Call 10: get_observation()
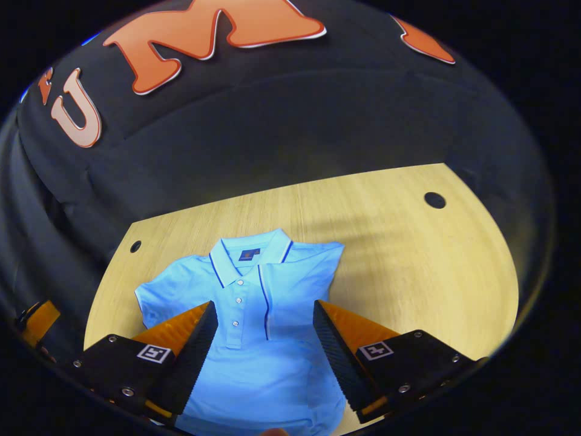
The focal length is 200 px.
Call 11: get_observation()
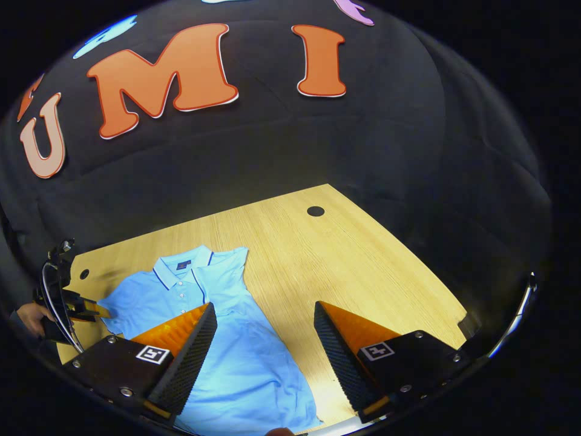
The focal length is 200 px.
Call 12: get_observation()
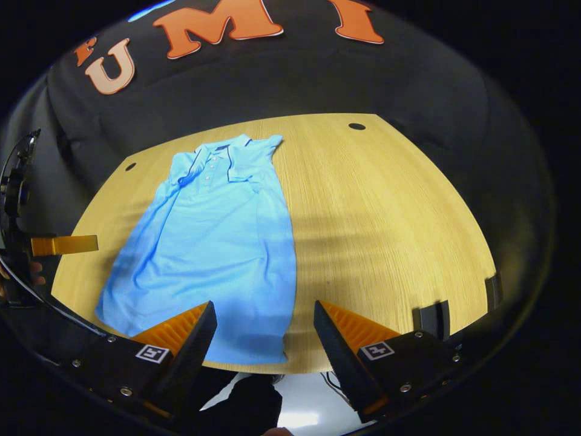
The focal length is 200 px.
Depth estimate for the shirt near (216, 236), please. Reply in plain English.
28.1 cm or so.

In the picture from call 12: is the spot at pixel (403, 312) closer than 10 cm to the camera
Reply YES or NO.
NO

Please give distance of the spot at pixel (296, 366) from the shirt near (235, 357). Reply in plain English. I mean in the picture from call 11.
I'd say 10.0 cm.

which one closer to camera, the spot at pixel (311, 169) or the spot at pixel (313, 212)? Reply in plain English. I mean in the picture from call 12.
Should be the spot at pixel (313, 212).

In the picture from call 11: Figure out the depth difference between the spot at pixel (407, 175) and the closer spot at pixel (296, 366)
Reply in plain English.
Close to 36.8 cm.

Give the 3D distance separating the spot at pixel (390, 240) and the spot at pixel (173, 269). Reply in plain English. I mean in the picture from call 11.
Roughly 54.2 cm in a straight line.

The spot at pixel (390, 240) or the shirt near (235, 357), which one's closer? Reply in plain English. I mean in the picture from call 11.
The shirt near (235, 357) is closest.

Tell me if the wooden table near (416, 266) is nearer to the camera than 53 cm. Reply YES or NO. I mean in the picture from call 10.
YES

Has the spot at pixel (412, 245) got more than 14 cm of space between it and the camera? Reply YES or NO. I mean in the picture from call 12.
YES

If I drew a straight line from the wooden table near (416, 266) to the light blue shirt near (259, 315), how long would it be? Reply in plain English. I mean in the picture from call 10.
Straight line: 26.2 cm.

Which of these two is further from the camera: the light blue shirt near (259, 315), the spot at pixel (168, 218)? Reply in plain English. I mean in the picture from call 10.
the spot at pixel (168, 218)

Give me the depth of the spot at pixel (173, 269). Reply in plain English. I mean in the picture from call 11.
About 39.0 cm.

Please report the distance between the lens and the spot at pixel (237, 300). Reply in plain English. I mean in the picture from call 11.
That's 32.1 cm.

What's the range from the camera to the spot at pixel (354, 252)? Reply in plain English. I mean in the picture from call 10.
The camera is 30.7 cm from the spot at pixel (354, 252).

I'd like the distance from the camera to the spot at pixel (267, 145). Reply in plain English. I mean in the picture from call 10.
Its depth is about 36.5 cm.

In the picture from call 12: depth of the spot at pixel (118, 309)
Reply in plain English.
I'd estimate 18.4 cm.

